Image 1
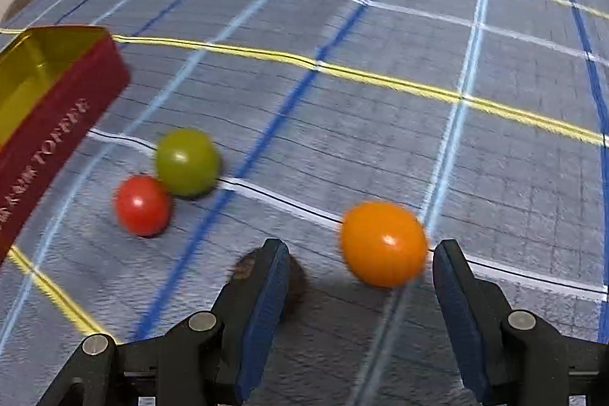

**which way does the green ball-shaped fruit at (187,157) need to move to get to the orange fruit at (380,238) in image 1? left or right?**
right

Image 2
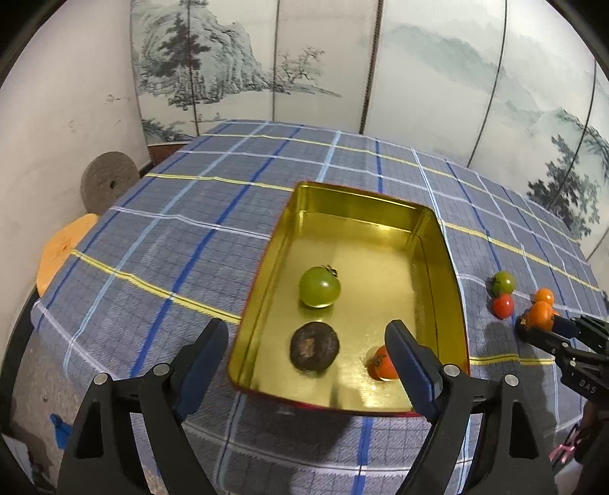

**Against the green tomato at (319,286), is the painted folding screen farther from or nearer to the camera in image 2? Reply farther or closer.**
farther

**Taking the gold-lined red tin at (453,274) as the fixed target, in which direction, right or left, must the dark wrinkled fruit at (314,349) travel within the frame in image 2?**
right

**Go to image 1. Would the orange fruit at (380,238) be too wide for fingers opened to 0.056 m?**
no

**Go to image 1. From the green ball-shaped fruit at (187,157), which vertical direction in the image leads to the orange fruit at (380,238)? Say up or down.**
down

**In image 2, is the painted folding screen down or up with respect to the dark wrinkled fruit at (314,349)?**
up

